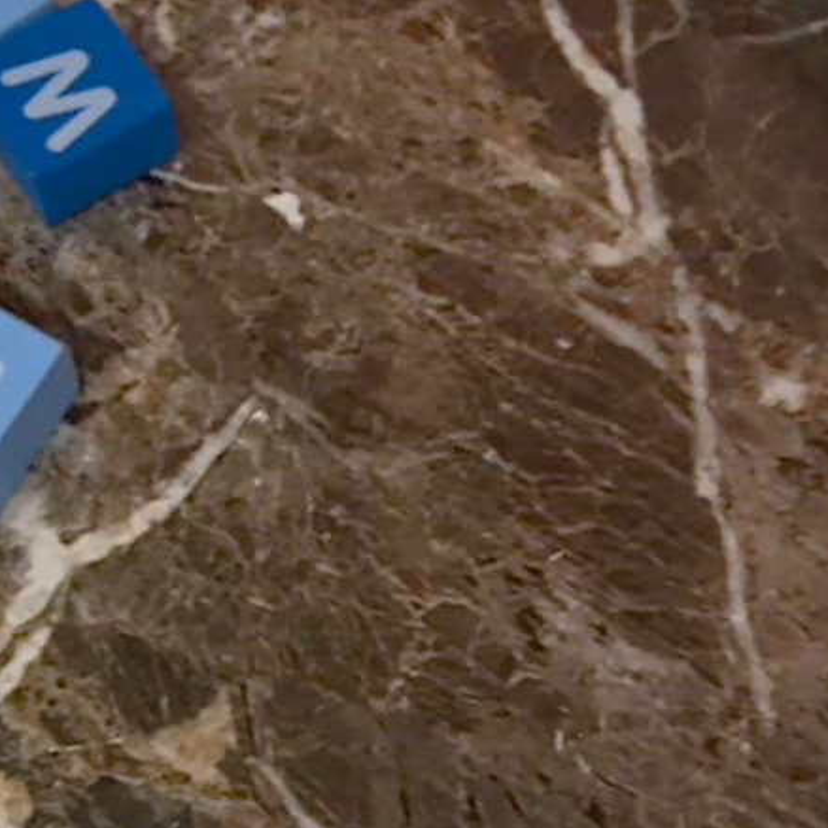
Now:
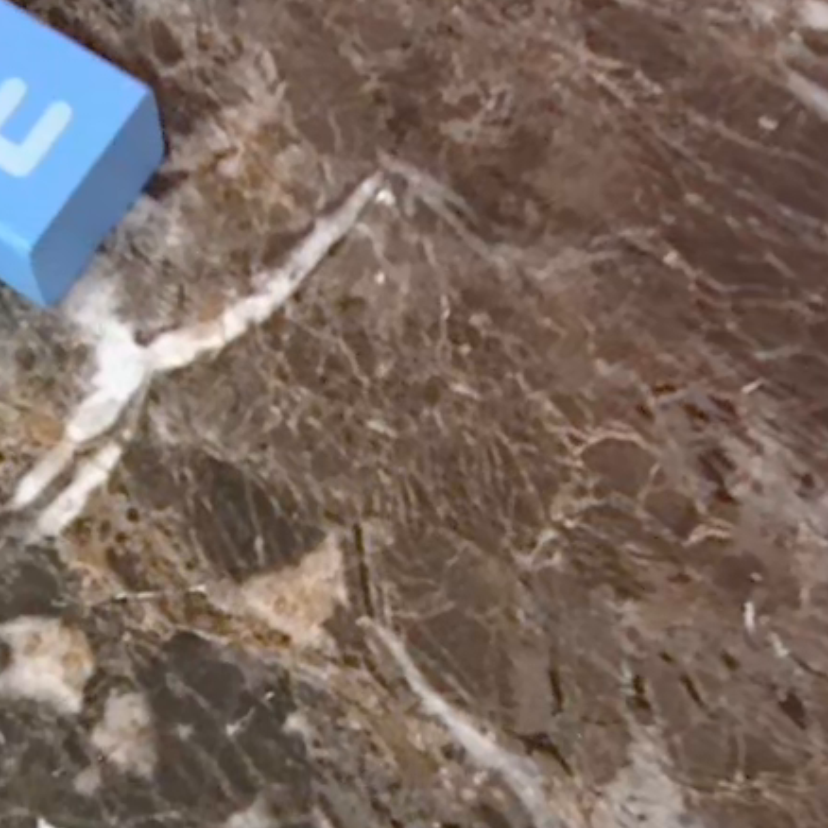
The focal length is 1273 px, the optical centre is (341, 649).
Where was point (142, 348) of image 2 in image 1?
[66, 547]
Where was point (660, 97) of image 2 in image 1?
[478, 326]
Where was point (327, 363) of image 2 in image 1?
[216, 553]
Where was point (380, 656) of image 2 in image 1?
[264, 788]
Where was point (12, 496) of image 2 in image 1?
out of view
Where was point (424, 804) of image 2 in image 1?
out of view
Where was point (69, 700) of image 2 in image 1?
out of view
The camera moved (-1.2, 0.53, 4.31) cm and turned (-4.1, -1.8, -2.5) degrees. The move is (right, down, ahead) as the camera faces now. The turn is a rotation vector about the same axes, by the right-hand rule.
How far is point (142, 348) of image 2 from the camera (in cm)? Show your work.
Match in image 1: (66, 547)
Lens distortion: small, but non-square pixels can throw off triangulation
Estimated depth ≈ 18.2 cm
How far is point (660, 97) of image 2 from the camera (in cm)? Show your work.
Match in image 1: (478, 326)
Lens distortion: small, but non-square pixels can throw off triangulation
Estimated depth ≈ 19.5 cm
